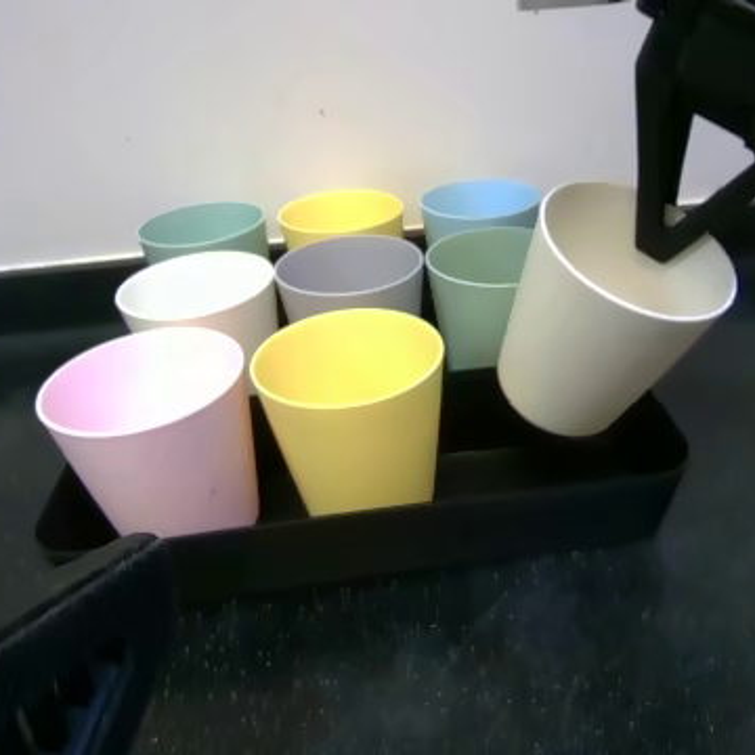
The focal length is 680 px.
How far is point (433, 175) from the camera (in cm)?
45.9
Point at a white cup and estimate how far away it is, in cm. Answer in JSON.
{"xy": [605, 313], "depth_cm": 22.4}
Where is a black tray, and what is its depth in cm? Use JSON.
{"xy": [435, 533], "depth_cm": 26.7}
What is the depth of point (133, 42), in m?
0.390
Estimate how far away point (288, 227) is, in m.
0.377
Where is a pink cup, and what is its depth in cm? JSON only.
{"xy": [156, 428], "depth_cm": 23.1}
